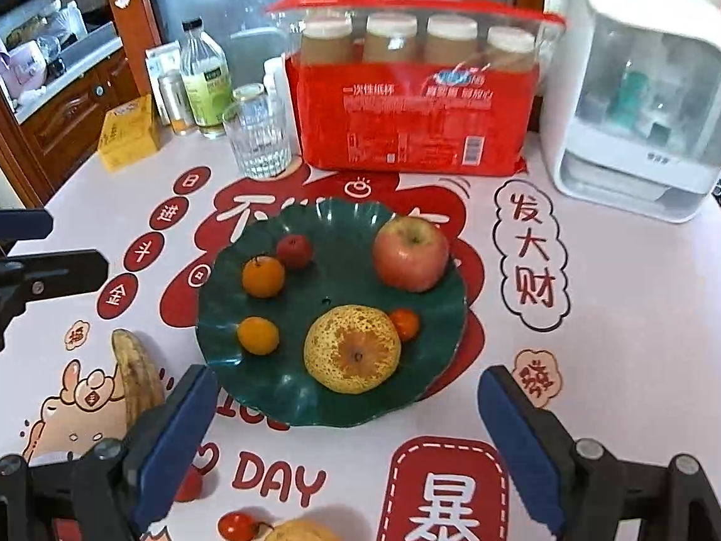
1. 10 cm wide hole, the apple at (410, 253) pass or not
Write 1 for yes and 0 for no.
1
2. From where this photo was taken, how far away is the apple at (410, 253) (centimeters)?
31.7
